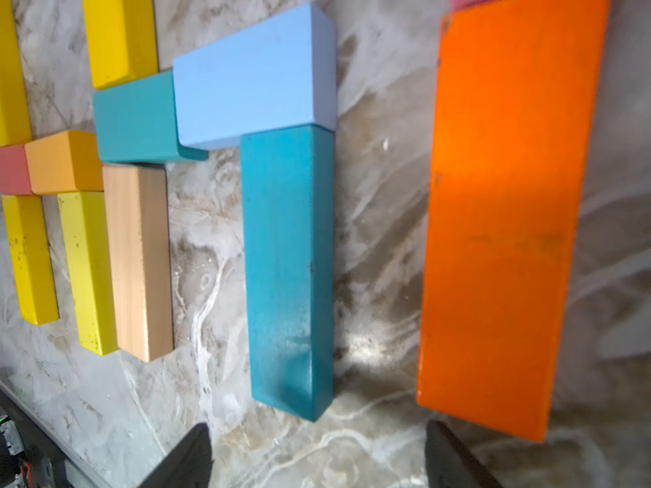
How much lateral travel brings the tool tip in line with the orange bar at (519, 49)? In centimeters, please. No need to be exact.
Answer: right: 4 centimeters
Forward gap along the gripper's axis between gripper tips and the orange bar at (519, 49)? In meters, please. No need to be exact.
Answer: 0.01 meters
